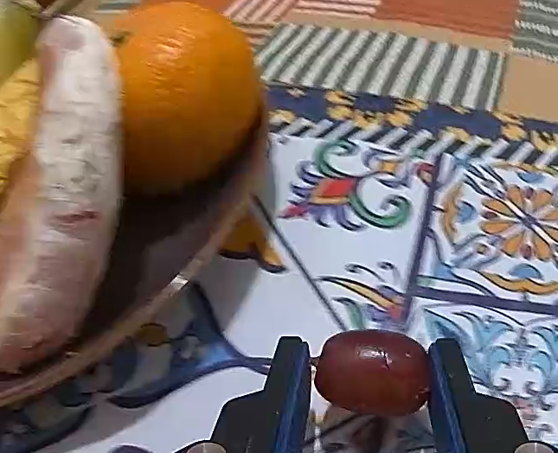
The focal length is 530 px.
Which is closer to where the photo was taken from, point [371, 412] or point [323, 421]? Answer in a sentence.
=> When point [371, 412] and point [323, 421] are compared by distance to the camera, the closer is point [371, 412].
how much further back is point [526, 6] compared to point [118, 319]
(in mm) Answer in a sentence.
=> Subtracting the depth of point [118, 319] from that of point [526, 6] gives 481mm.
Camera distance of point [89, 198]? (in mm) Answer in a sentence.
=> Relative to the camera, point [89, 198] sits at a depth of 121mm.
Q: distance between point [118, 319] and point [526, 6]? (in mm) Answer in a sentence.
=> As the crow flies, point [118, 319] to point [526, 6] is 683mm.
